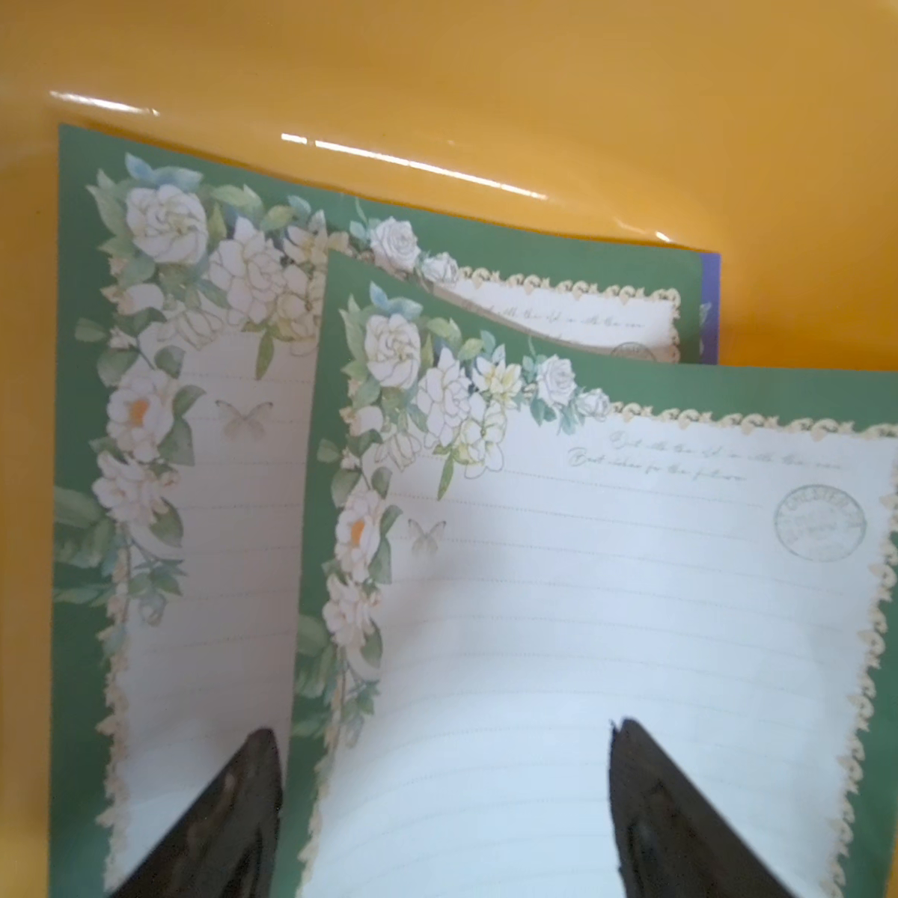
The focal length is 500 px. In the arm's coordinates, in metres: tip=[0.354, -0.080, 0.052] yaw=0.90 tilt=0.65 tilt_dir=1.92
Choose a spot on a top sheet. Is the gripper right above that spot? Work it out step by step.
Top sheet: at (597, 583)
Where the gripper would land: (403, 691)
Gap right in the image: about 0.052 m
Gap up in the image: about 0.022 m
Image right, in the arm's axes = (cos(yaw), sin(yaw)) = (cos(0.90), sin(0.90)) = (0.622, 0.783)
Image up, in the arm's axes = (-sin(yaw), cos(yaw)) = (-0.783, 0.622)
Move = gap right * image right + gap up * image up = 0.052 * (0.622, 0.783) + 0.022 * (-0.783, 0.622) = (0.015, 0.054) m
Target = tip + move = (0.354, -0.080) + (0.015, 0.054) = (0.369, -0.026) m
Distance to move = sqrt(0.015^2 + 0.054^2) = 0.056 m
Lined up (within 0.02 m)? 0.056 >= 0.02, so no
